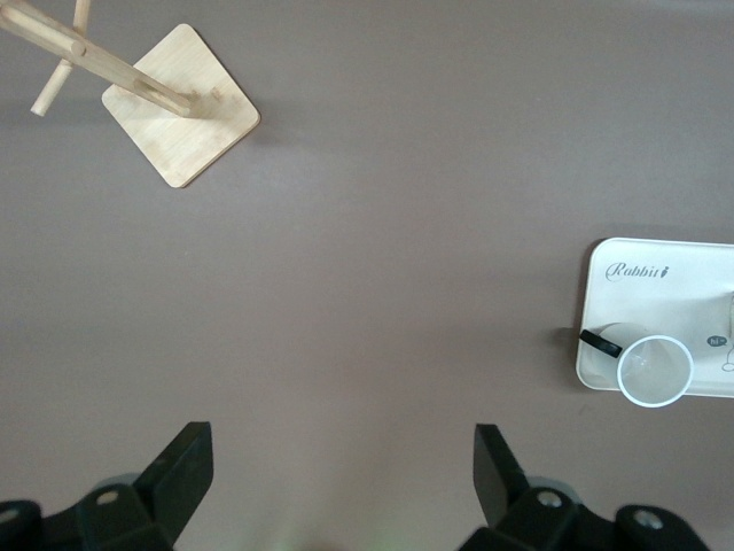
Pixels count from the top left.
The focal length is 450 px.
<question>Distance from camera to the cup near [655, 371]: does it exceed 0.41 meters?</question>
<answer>yes</answer>
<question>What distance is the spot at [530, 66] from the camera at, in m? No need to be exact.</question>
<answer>In this image, the depth of the spot at [530, 66] is roughly 0.59 meters.</answer>
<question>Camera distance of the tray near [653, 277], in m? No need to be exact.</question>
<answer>The camera sees the tray near [653, 277] at a depth of 0.63 meters.</answer>
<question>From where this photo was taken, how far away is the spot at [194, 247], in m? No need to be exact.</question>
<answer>Along the camera's viewing axis, the spot at [194, 247] is 0.64 meters out.</answer>
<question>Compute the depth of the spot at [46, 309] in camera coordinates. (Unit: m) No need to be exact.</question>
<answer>The camera is separated from the spot at [46, 309] by 0.65 meters.</answer>
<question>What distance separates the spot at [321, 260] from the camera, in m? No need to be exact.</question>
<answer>The camera is separated from the spot at [321, 260] by 0.64 meters.</answer>
